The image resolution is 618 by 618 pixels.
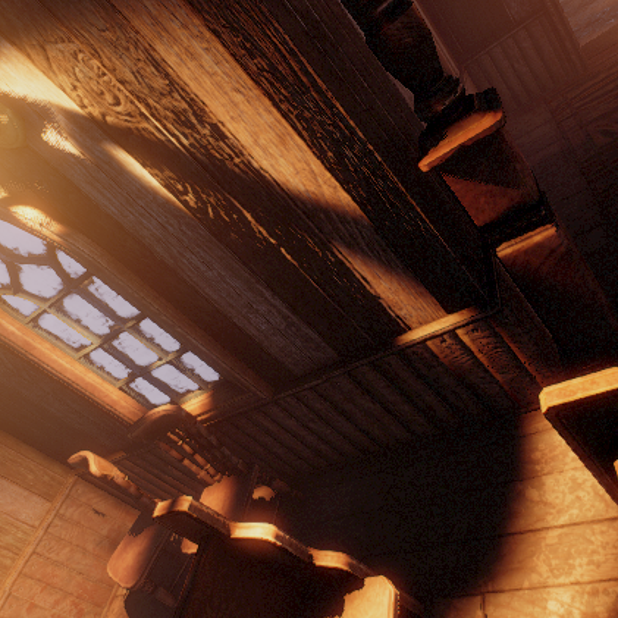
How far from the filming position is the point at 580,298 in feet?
7.01

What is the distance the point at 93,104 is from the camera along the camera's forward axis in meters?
1.96

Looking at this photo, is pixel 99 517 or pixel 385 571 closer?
pixel 385 571

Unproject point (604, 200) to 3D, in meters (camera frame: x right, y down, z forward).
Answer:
(2.24, -0.82, 3.28)

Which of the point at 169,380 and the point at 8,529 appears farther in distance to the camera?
the point at 169,380

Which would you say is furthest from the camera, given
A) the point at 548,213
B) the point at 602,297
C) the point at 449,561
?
the point at 449,561

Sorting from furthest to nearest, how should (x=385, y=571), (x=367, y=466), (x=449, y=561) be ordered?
1. (x=367, y=466)
2. (x=385, y=571)
3. (x=449, y=561)

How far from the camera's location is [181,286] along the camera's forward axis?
262cm

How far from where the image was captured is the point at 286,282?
8.00ft

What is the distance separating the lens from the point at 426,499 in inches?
112

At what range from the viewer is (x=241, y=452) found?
3684 millimetres

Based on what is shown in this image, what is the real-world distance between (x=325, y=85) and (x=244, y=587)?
6.91 feet

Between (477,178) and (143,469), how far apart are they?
360 cm

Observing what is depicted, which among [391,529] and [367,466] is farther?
[367,466]

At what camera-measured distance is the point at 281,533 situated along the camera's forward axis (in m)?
2.13

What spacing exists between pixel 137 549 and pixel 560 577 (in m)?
2.80

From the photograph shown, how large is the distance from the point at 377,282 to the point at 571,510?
4.65 ft

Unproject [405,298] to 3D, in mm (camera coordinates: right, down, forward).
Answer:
(495, -59, 2343)

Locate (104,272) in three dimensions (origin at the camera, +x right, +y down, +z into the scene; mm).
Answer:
(-1043, -205, 2543)

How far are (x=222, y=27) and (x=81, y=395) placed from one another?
113 inches

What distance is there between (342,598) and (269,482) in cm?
121

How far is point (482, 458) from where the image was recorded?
8.99 feet

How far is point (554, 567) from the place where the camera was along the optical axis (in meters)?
2.16
